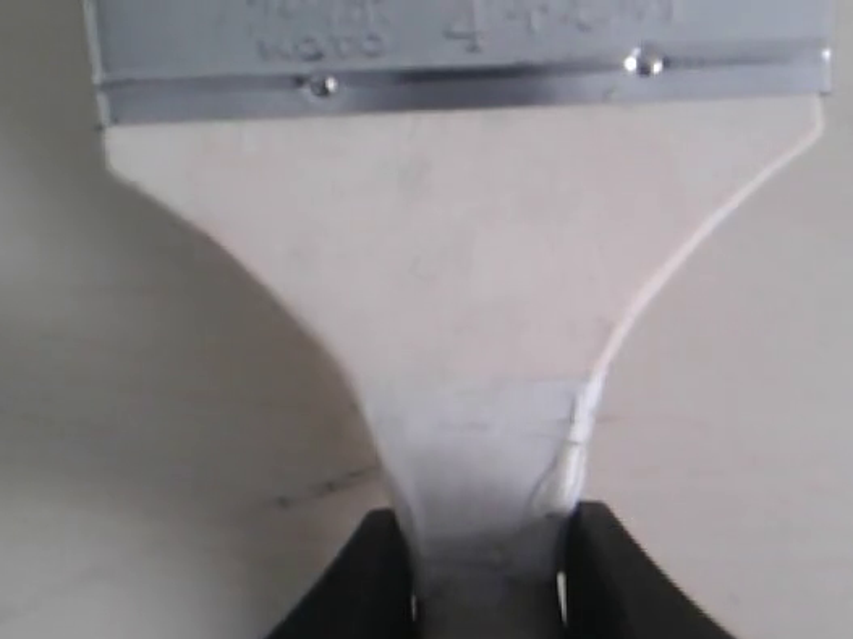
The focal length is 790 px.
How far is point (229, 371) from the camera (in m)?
0.141
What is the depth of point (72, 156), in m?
0.134
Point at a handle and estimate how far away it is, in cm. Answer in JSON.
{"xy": [479, 406], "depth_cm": 10.5}
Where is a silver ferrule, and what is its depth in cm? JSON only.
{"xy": [465, 67], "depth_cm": 9.7}
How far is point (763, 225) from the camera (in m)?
0.137
